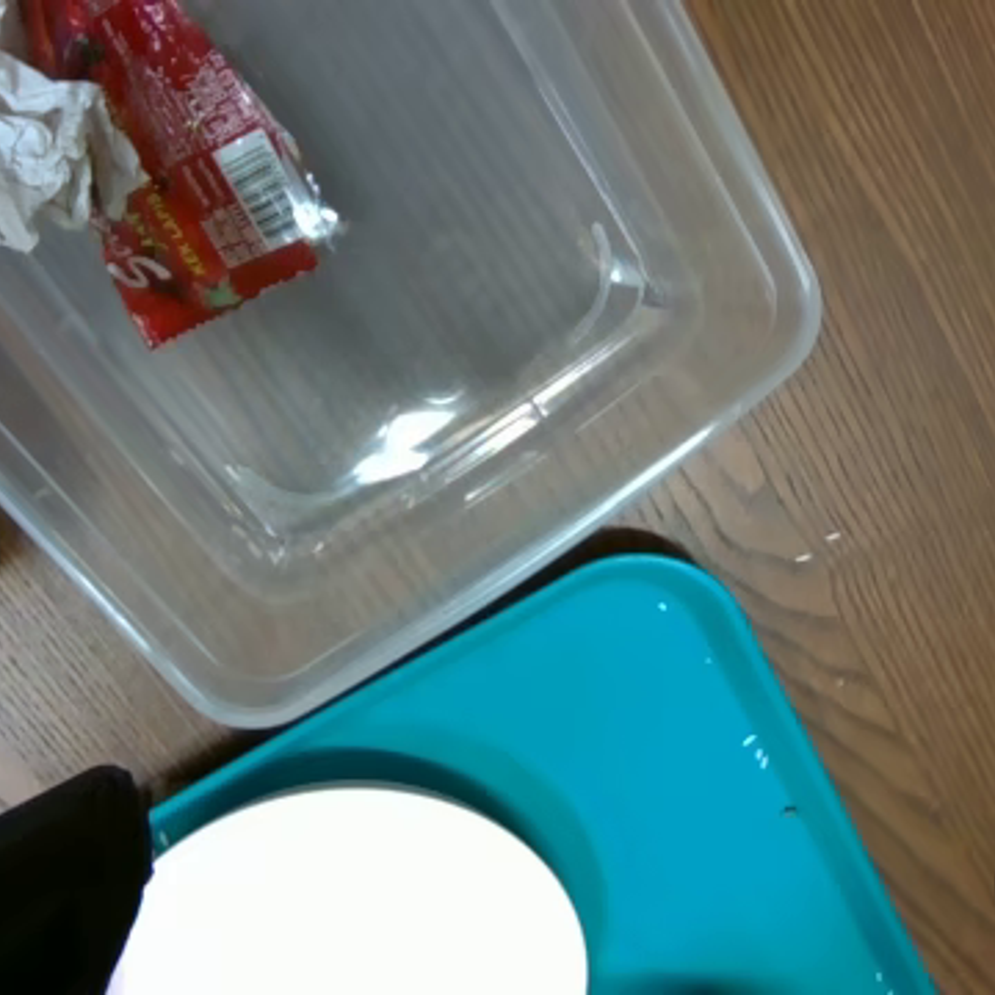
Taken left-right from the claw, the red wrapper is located 10.5 cm to the left.
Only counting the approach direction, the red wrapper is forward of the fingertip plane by 19.7 cm.
